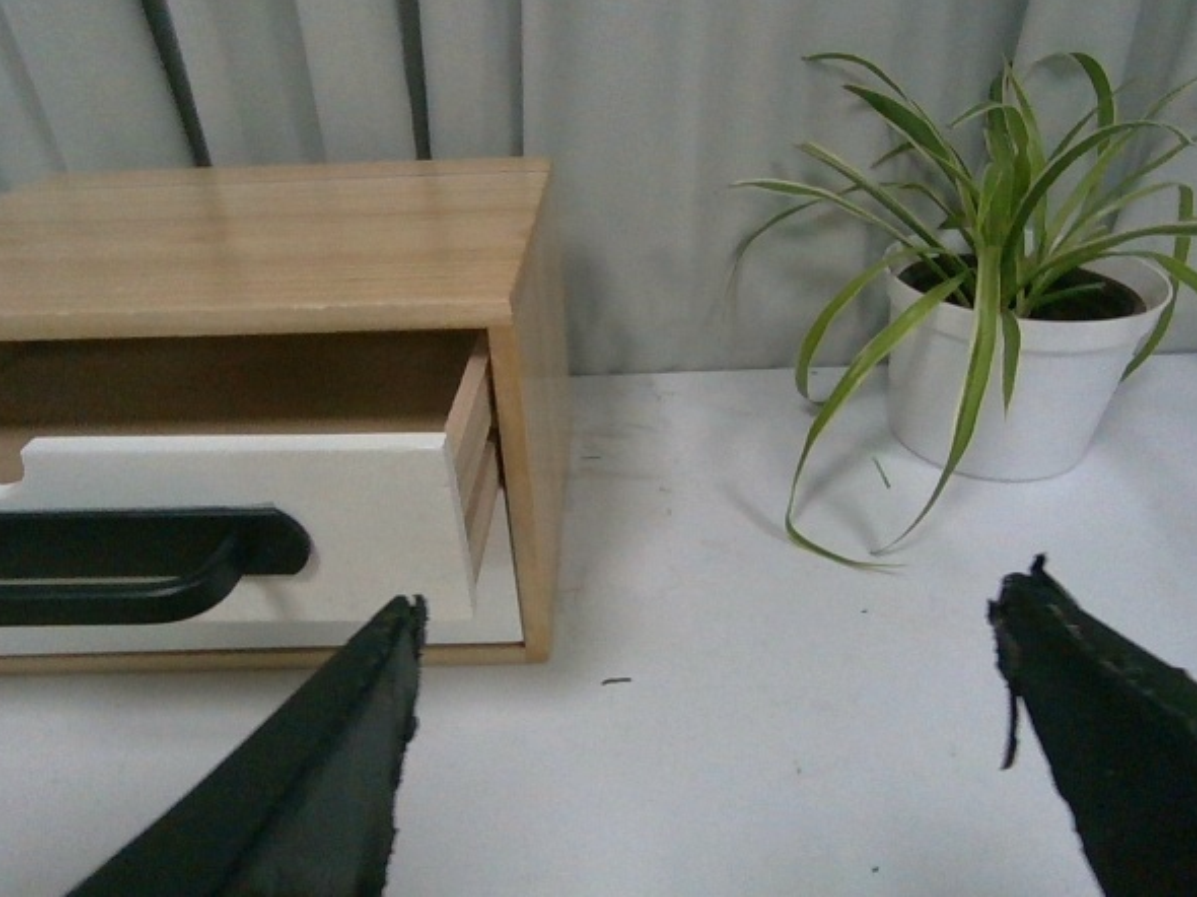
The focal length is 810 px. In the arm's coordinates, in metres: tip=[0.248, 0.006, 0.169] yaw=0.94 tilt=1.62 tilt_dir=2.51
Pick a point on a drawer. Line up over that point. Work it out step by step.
Drawer: pixel (242, 481)
Going straight down, the gripper lands: below the picture
Offset right in the picture ≈ -0.132 m
Offset up in the picture ≈ 0.148 m
Picture right, in the arm's axes = (cos(yaw), sin(yaw)) = (cos(0.94), sin(0.94)) = (0.590, 0.808)
Picture up, in the arm's axes = (-sin(yaw), cos(yaw)) = (-0.808, 0.590)
Move = offset right · picture right + offset up · picture up = -0.132 · (0.590, 0.808) + 0.148 · (-0.808, 0.590) = (-0.197, -0.019) m
Goal = tip + move = (0.248, 0.006) + (-0.197, -0.019) = (0.051, -0.013) m
Length of the move = √((-0.197)² + (-0.019)²) = 0.198 m
Lined up to begin with (within 0.02 m)? 0.198 ≥ 0.02, so no
